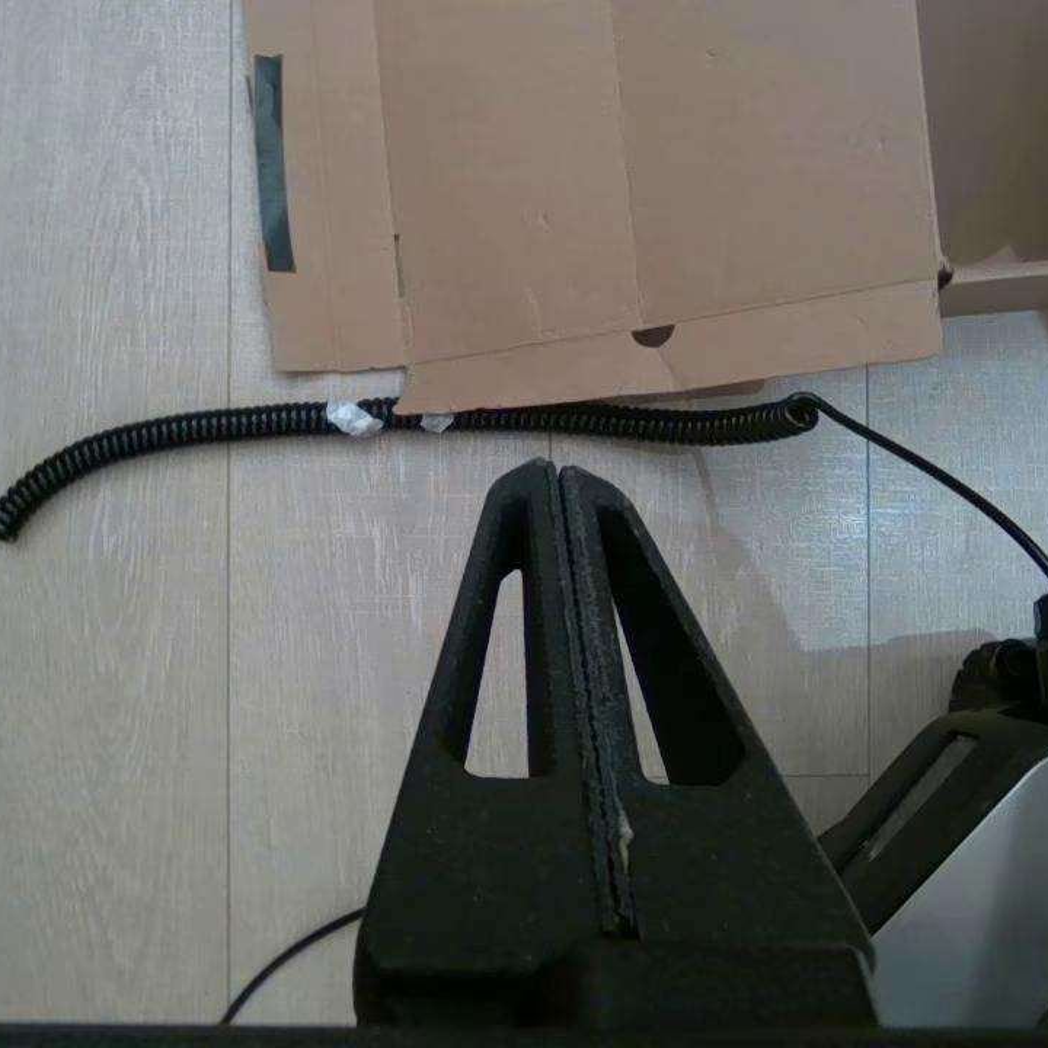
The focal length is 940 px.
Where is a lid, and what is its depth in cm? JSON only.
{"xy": [648, 175], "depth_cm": 53.4}
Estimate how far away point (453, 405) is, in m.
0.566
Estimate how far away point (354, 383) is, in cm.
59.5
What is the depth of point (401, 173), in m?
0.585
